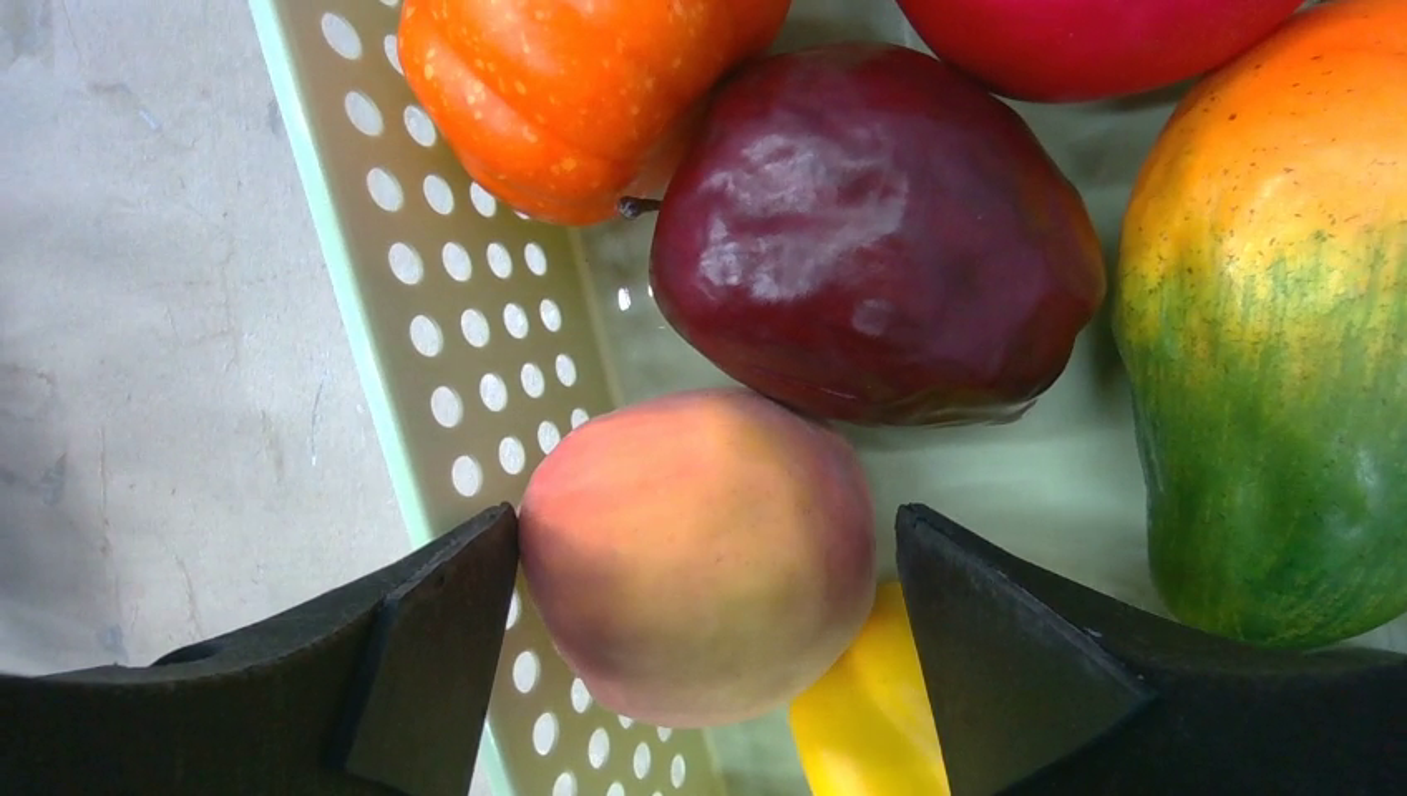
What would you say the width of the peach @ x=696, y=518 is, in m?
approximately 0.071m
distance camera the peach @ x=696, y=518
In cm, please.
approximately 13.2cm
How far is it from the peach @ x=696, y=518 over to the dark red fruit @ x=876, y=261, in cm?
approximately 5.5cm
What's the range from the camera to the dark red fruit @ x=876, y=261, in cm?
approximately 12.0cm
